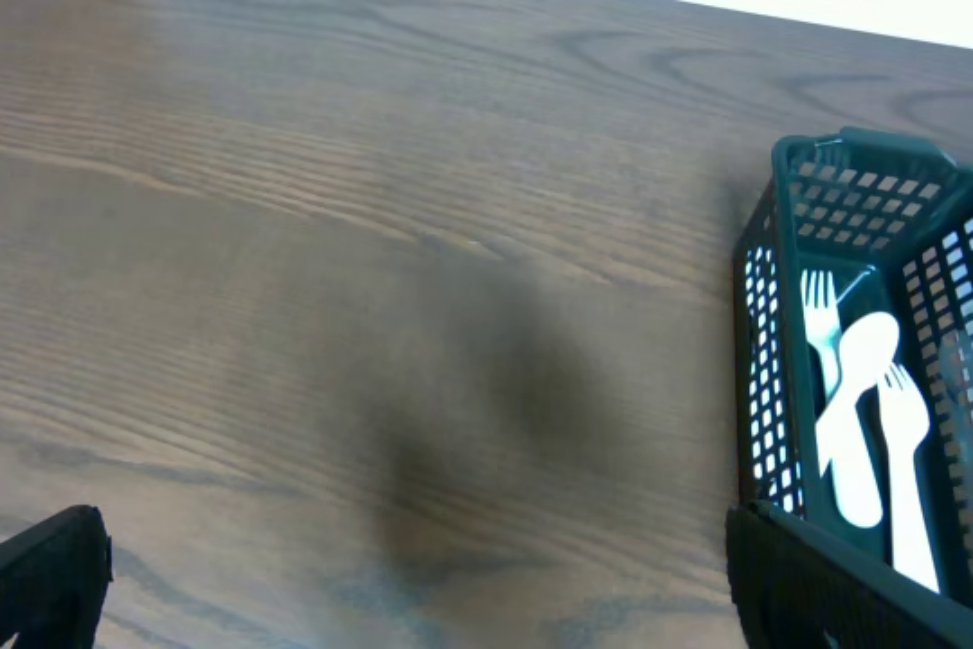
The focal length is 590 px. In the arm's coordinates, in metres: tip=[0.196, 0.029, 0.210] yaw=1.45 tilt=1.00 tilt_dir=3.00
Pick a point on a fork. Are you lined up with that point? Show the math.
Fork: pixel (905, 422)
Where the gripper would land if lowered vertically: (424, 627)
Offset right in the picture ≈ 0.270 m
Offset up in the picture ≈ 0.102 m
Picture right, in the arm's axes = (cos(yaw), sin(yaw)) = (cos(1.45), sin(1.45)) = (0.121, 0.993)
Picture up, in the arm's axes = (-sin(yaw), cos(yaw)) = (-0.993, 0.121)
Move = offset right × picture right + offset up × picture up = 0.270 × (0.121, 0.993) + 0.102 × (-0.993, 0.121) = (-0.069, 0.280) m
Target = tip + move = (0.196, 0.029) + (-0.069, 0.280) = (0.127, 0.309) m
Distance to move = √((-0.069)² + 0.280²) = 0.288 m
Lined up (within 0.02 m)? 0.288 ≥ 0.02, so no
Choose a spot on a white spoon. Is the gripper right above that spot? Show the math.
White spoon: pixel (869, 339)
Where the gripper would land if lowered vertically: (424, 627)
Offset right in the picture ≈ 0.265 m
Offset up in the picture ≈ 0.155 m
Picture right, in the arm's axes = (cos(yaw), sin(yaw)) = (cos(1.45), sin(1.45)) = (0.121, 0.993)
Picture up, in the arm's axes = (-sin(yaw), cos(yaw)) = (-0.993, 0.121)
Move = offset right × picture right + offset up × picture up = 0.265 × (0.121, 0.993) + 0.155 × (-0.993, 0.121) = (-0.122, 0.282) m
Target = tip + move = (0.196, 0.029) + (-0.122, 0.282) = (0.074, 0.311) m
Distance to move = √((-0.122)² + 0.282²) = 0.307 m
Lined up (within 0.02 m)? 0.307 ≥ 0.02, so no
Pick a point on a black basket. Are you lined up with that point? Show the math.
Black basket: pixel (882, 215)
Where the gripper would land if lowered vertically: (424, 627)
Offset right in the picture ≈ 0.283 m
Offset up in the picture ≈ 0.230 m
Picture right, in the arm's axes = (cos(yaw), sin(yaw)) = (cos(1.45), sin(1.45)) = (0.121, 0.993)
Picture up, in the arm's axes = (-sin(yaw), cos(yaw)) = (-0.993, 0.121)
Move = offset right × picture right + offset up × picture up = 0.283 × (0.121, 0.993) + 0.230 × (-0.993, 0.121) = (-0.194, 0.309) m
Target = tip + move = (0.196, 0.029) + (-0.194, 0.309) = (0.002, 0.338) m
Distance to move = √((-0.194)² + 0.309²) = 0.365 m
Lined up (within 0.02 m)? 0.365 ≥ 0.02, so no
